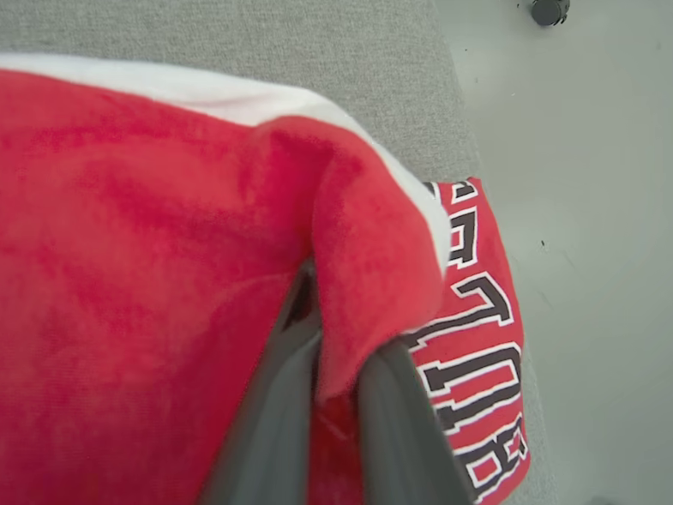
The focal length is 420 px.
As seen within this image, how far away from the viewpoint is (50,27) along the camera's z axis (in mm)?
152

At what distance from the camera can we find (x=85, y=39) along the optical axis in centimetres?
15.7

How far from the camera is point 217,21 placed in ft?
0.59

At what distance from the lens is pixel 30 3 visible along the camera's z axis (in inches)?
5.89

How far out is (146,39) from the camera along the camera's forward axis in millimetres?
168

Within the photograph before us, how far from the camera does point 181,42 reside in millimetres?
174

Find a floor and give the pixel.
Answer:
(669, 225)

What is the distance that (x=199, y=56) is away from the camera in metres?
0.18

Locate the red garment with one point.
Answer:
(27,267)

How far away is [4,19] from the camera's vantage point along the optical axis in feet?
0.48

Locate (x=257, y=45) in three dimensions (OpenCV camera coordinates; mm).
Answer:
(-35, -93, 184)
